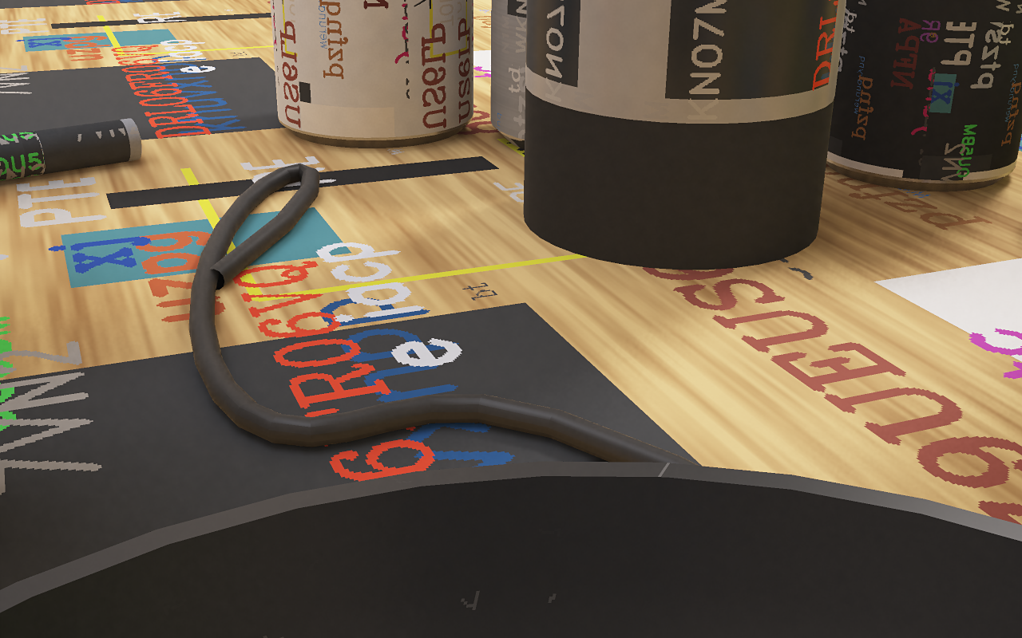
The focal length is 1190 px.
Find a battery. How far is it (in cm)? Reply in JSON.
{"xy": [69, 148], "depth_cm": 38.9}
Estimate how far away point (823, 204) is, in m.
0.37
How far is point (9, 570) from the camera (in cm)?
19.2
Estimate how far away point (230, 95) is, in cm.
50.1
